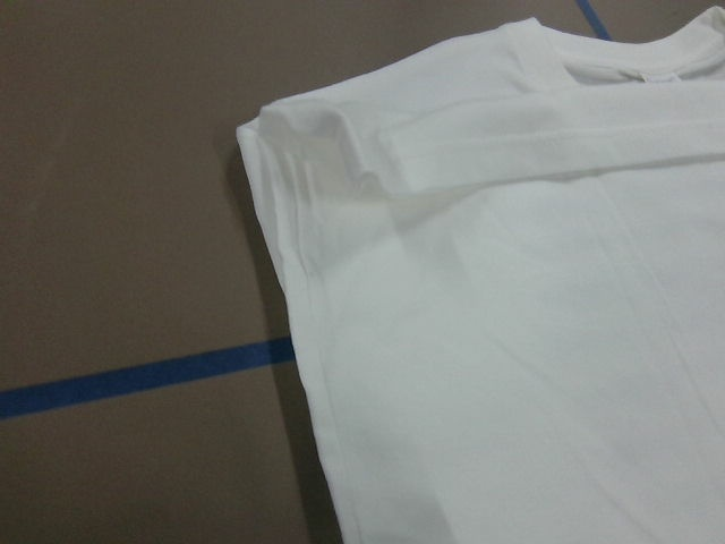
How far into the scene is pixel (x=438, y=524), counting from the camera?
0.186 m.
So how far is pixel (x=438, y=524) from pixel (x=66, y=141)?
0.221 m.
Find the distance between pixel (x=241, y=145) and the camera.
0.239 m.
distance camera pixel (x=77, y=334)
0.196 m.
Find the distance between pixel (x=438, y=490) and the camera.
0.191 m.
